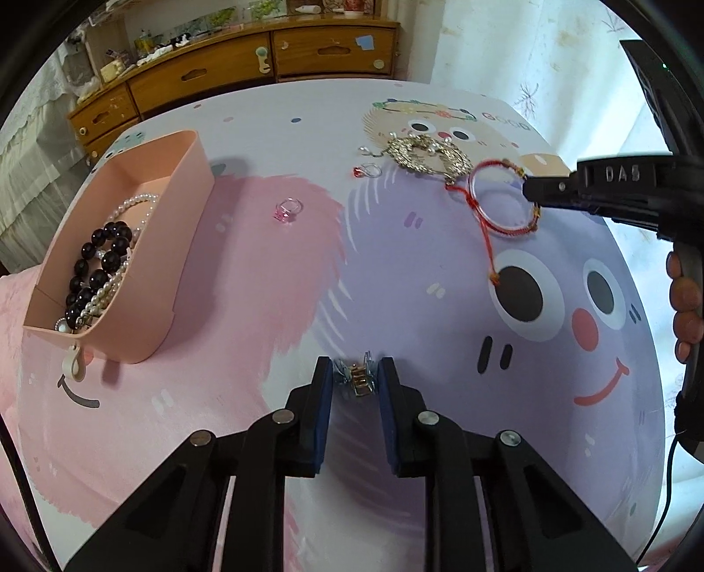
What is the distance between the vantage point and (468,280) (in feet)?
0.507

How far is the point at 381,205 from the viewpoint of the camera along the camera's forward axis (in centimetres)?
17.8

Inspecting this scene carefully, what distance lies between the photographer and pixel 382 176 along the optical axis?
0.192 meters

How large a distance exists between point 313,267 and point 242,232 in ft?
0.189

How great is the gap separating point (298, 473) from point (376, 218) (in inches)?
5.99

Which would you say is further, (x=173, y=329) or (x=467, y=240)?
(x=467, y=240)

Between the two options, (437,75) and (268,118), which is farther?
(437,75)

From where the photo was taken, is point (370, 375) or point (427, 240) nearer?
point (370, 375)

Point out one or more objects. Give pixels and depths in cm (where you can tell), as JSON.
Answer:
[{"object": "pink-stone ring", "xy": [288, 210]}, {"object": "pink box", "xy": [167, 264], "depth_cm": 13.4}, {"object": "cartoon-print mat", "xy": [396, 273], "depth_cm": 15.5}, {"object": "small metal hair clip", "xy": [357, 381], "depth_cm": 12.4}]

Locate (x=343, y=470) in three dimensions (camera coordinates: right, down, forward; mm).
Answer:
(-3, 81, 109)

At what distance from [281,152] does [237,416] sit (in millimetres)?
207

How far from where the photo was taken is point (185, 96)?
544 mm

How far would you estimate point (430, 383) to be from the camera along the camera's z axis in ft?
0.420

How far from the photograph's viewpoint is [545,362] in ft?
0.432

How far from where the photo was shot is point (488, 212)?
0.181m

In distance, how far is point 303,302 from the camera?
0.146 m

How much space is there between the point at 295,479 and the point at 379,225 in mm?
155

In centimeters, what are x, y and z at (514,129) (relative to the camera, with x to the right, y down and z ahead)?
(21.8, -22.5, 25.9)
